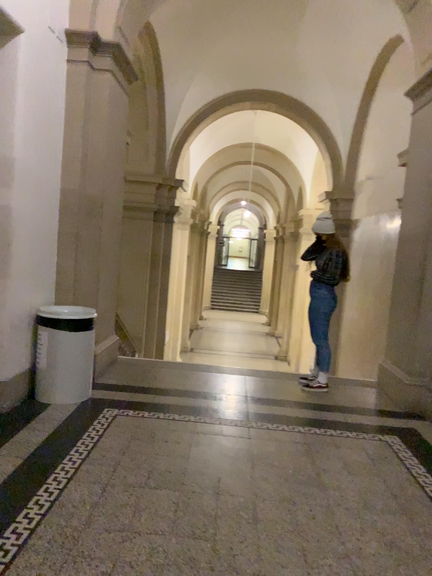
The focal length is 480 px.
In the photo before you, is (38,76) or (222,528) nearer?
(222,528)

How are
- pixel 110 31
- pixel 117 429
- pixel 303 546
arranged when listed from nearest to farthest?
pixel 303 546
pixel 117 429
pixel 110 31

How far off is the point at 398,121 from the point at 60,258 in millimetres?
3604

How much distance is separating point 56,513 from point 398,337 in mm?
3381

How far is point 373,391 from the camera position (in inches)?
183

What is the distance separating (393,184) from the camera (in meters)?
4.86

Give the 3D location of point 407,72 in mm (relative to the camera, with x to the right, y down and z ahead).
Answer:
(1914, -2090, 4742)

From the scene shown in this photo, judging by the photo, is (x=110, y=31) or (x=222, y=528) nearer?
(x=222, y=528)

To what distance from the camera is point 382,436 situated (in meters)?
3.55

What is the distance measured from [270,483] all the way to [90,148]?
3161mm

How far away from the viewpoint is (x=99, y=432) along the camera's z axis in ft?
10.6

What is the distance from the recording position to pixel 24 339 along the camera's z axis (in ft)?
12.3

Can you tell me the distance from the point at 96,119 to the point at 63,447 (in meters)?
2.84

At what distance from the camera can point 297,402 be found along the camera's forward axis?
4184mm

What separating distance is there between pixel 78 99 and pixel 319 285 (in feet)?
9.08

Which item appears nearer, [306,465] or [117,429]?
[306,465]

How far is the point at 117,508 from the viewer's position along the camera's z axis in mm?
2334

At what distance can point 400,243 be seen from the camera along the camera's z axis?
182 inches

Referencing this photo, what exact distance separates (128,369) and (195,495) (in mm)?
2377

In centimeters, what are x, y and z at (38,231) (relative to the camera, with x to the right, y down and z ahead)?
(-142, -40, 382)

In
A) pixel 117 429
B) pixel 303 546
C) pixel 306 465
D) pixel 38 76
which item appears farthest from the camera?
pixel 38 76

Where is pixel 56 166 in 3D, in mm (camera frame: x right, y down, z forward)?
(-1356, -983, 4062)

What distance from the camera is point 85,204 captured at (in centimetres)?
428
